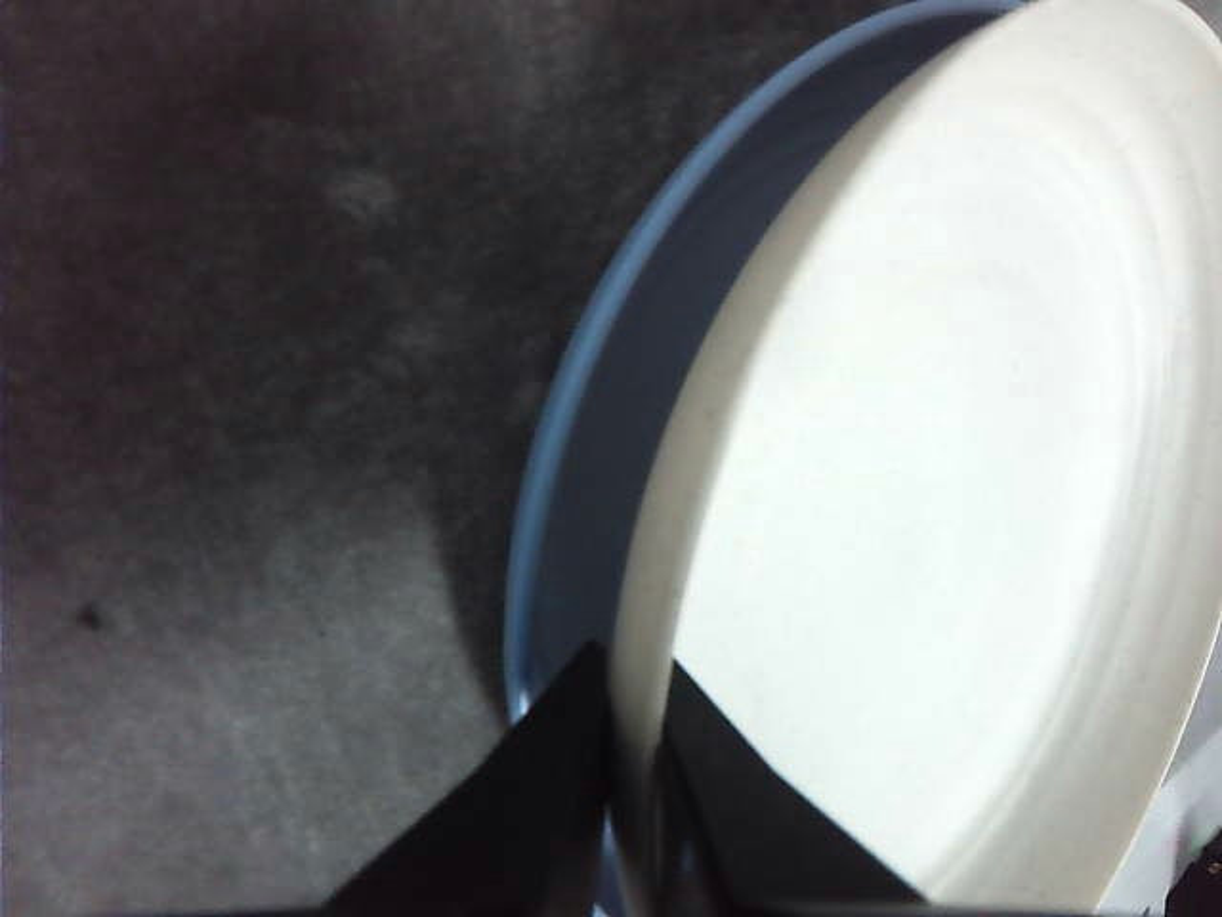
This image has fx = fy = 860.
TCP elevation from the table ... 39 mm
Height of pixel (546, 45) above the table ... 0 mm
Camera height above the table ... 131 mm
